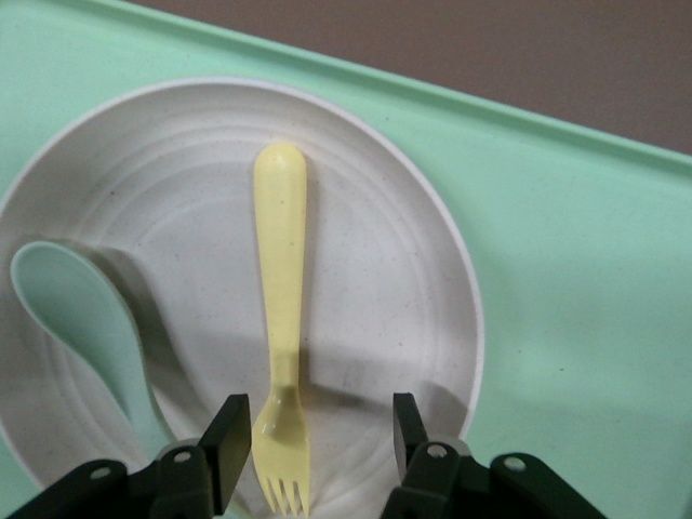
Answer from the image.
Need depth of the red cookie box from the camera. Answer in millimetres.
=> red cookie box not visible
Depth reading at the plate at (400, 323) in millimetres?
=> 179 mm
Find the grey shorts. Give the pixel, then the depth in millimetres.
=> not in the image
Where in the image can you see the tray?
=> (584, 282)
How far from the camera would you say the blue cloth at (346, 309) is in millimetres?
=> blue cloth not visible
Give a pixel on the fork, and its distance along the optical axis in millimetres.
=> (282, 323), 172 mm
